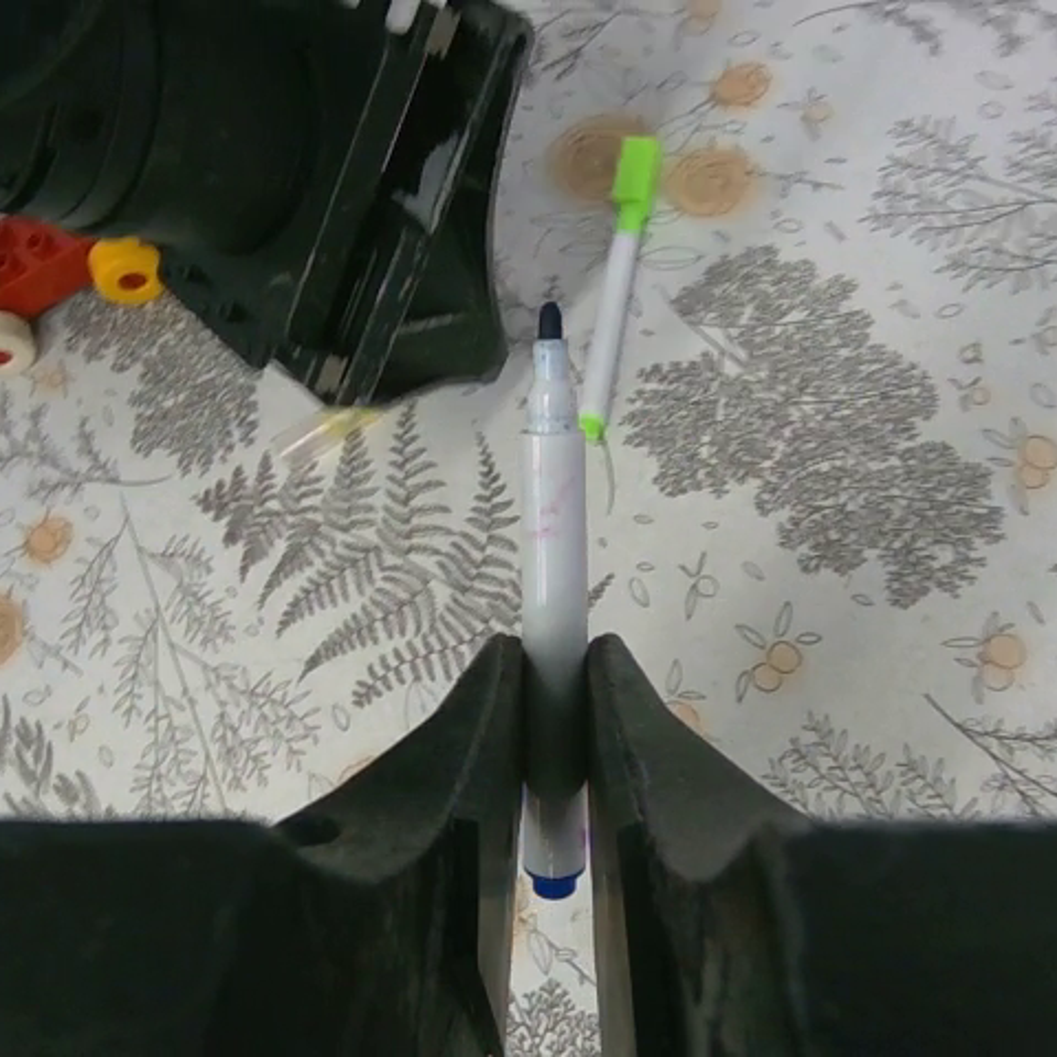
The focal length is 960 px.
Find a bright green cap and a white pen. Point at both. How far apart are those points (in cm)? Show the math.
Bright green cap: at (637, 166), depth ≈ 32.1 cm
White pen: at (553, 439), depth ≈ 12.8 cm
Offset across the image ≈ 11.6 cm
Depth offset = 32.1 - 12.8 = 19.3 cm
Straight-line distance = √(offset across the image² + depth offset²) = √(11.6² + 19.3²) = 22.5 cm
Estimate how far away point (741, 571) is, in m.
0.292
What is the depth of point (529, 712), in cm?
13.2
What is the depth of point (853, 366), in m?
0.299
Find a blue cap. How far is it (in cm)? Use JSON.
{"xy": [560, 881], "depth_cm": 13.7}
